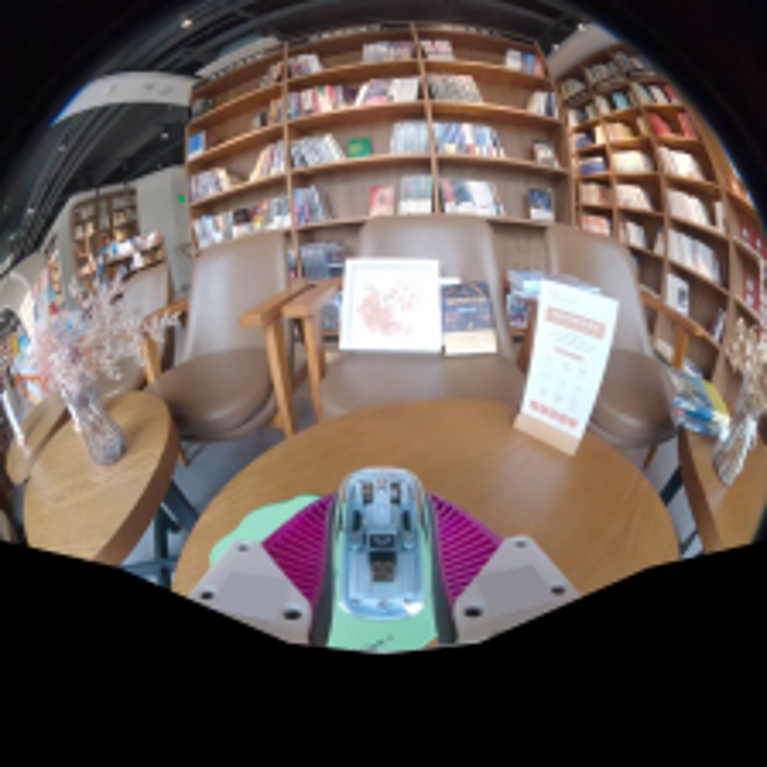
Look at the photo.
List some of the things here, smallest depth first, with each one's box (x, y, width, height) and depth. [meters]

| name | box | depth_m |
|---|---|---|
| round wooden side table | [171, 401, 507, 195] | 0.268 |
| brown leather chair | [544, 226, 131, 223] | 0.572 |
| brown leather chair | [284, 216, 240, 202] | 0.749 |
| brown leather chair | [144, 233, 157, 209] | 0.826 |
| book | [442, 281, 54, 75] | 0.848 |
| white framed picture | [339, 257, 103, 96] | 0.889 |
| brown leather chair | [99, 264, 76, 137] | 1.010 |
| book | [527, 188, 28, 31] | 1.458 |
| book | [346, 137, 27, 21] | 1.475 |
| book | [370, 185, 24, 31] | 1.721 |

